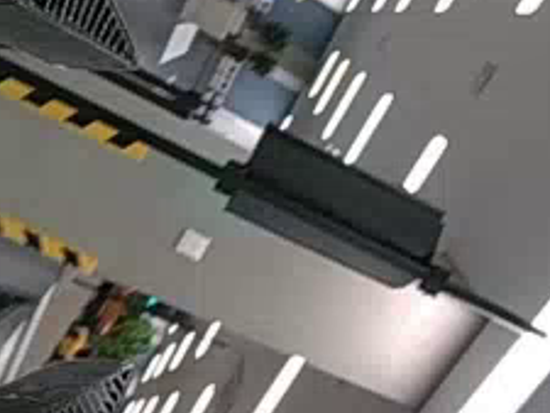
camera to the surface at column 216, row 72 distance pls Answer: It's roughly 509.0 in from the lens.
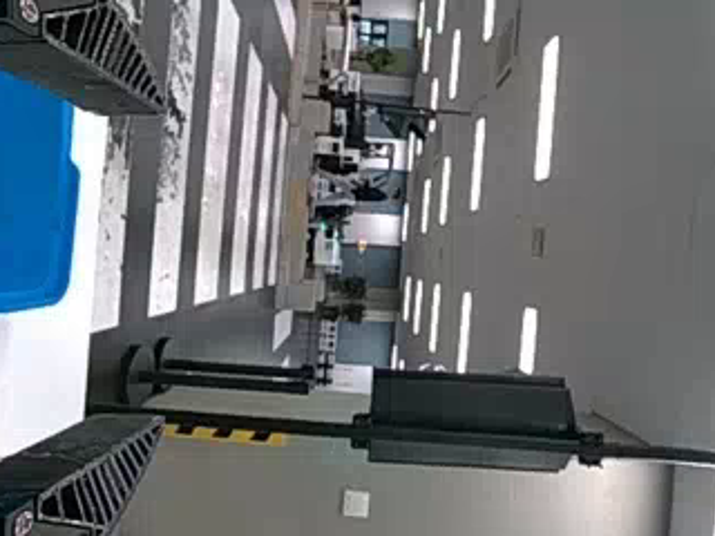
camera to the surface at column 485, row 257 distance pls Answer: It's roughly 230.5 in from the lens.
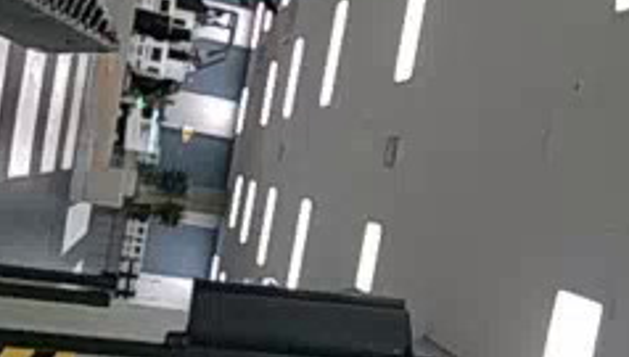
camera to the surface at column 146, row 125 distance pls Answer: It's roughly 365.3 in from the lens.
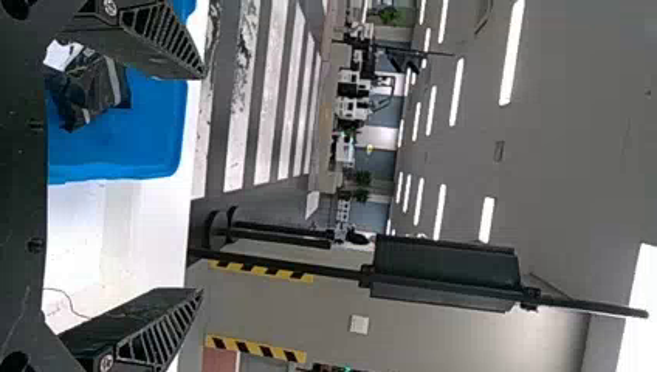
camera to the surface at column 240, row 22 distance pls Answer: It's roughly 99.2 in from the lens.
